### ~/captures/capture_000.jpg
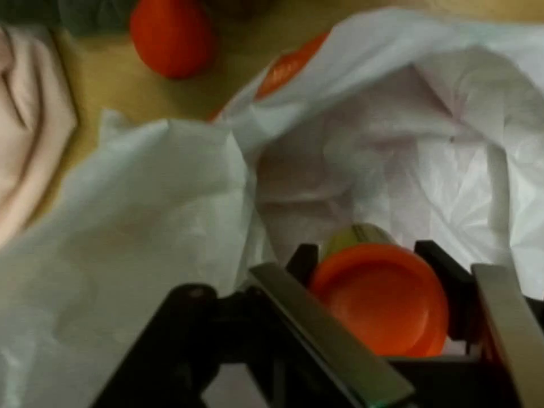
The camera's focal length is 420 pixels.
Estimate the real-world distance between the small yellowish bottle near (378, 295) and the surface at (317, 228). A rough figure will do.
roughly 5 inches

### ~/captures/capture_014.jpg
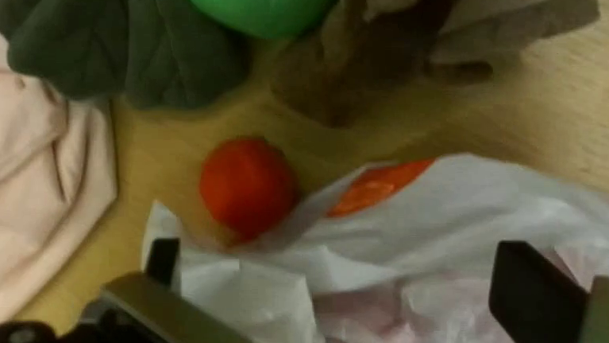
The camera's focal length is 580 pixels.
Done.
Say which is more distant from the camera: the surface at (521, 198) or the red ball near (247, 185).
the red ball near (247, 185)

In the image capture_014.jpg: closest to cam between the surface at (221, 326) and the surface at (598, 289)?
the surface at (221, 326)

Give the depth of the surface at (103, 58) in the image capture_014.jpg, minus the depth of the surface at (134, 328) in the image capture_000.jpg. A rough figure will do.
4 inches

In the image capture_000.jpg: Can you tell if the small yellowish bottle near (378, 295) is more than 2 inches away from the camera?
yes

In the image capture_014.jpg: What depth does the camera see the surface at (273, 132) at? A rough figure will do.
roughly 12 inches

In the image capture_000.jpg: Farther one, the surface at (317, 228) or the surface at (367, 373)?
the surface at (317, 228)

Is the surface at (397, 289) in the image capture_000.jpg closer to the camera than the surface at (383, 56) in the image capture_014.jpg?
yes

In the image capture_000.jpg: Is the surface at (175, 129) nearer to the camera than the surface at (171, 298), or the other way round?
the surface at (171, 298)

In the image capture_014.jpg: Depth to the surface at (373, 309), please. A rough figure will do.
roughly 11 inches

